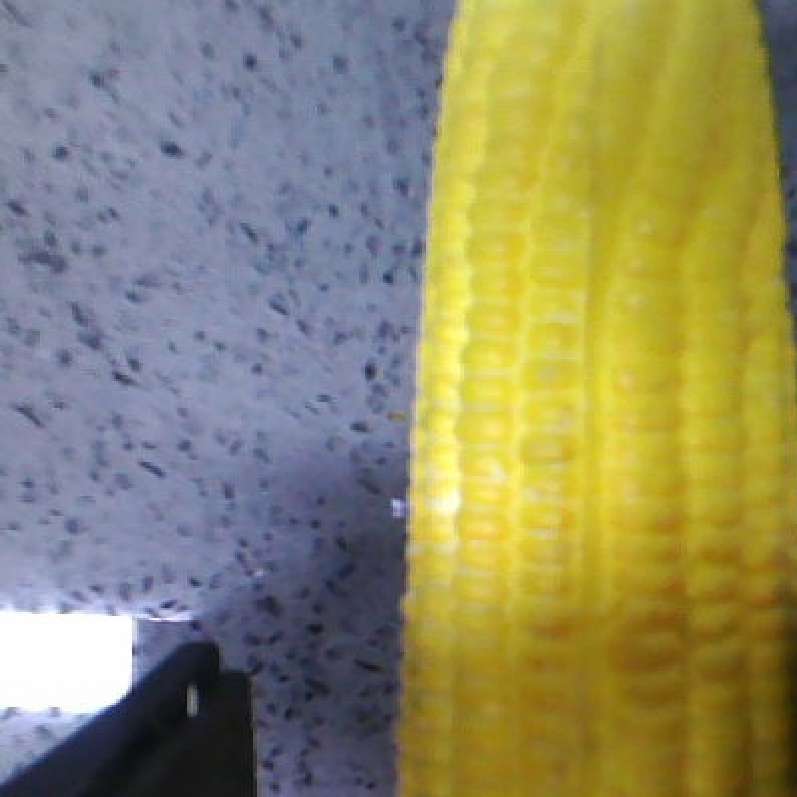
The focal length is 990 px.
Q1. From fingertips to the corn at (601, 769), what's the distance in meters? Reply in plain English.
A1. The corn is 0.013 metres away.

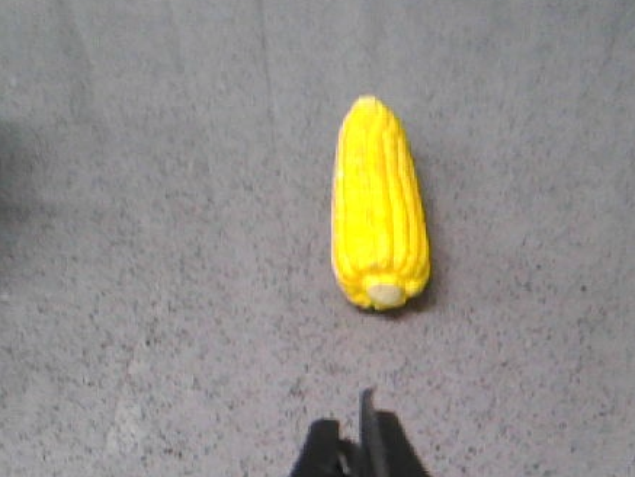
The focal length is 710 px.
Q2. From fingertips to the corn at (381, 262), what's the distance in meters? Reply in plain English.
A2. The corn is 0.242 metres away.

